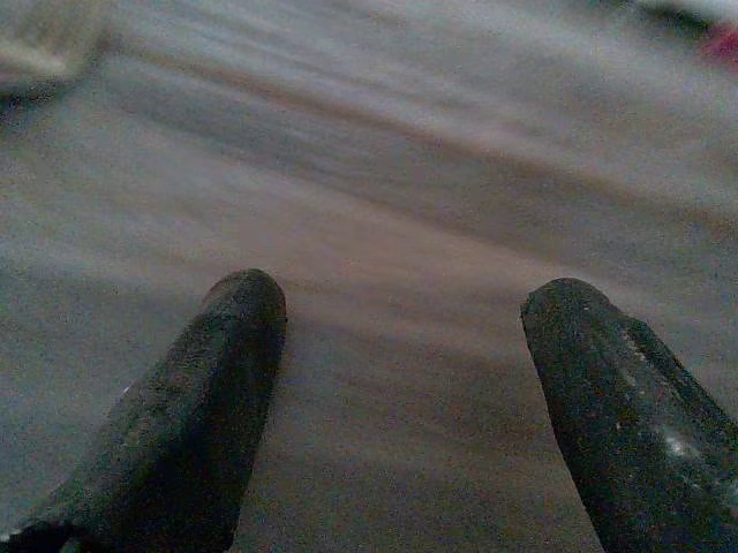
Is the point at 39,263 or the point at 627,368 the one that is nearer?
the point at 627,368

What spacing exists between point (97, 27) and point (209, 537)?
0.145 metres

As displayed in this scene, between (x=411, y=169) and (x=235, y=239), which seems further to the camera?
(x=411, y=169)

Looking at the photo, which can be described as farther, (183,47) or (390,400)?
(183,47)

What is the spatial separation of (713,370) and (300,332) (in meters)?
0.101

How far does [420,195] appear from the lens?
0.130 meters

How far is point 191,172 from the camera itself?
0.116 m

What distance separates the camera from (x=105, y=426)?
0.058 metres

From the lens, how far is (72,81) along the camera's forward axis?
124mm

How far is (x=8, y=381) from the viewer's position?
0.078m

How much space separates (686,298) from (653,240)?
2.1 centimetres

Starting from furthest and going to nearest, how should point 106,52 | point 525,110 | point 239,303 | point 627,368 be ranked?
point 525,110 > point 106,52 > point 239,303 > point 627,368

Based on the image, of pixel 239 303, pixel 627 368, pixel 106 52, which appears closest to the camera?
pixel 627 368

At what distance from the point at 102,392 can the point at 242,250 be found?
0.134 ft

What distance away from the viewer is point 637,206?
14.9 cm

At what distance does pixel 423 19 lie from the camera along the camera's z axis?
18.9 cm

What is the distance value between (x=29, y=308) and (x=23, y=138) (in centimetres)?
4.8

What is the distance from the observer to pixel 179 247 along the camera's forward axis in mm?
102

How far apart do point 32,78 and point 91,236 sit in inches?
2.17

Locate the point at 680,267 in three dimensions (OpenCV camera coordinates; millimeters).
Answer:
(91, 0, 137)

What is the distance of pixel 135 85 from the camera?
0.422 feet

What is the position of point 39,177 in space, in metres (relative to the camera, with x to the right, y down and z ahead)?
(-0.075, -0.021, 0.105)

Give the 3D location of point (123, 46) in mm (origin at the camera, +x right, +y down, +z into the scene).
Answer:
(-73, -66, 136)
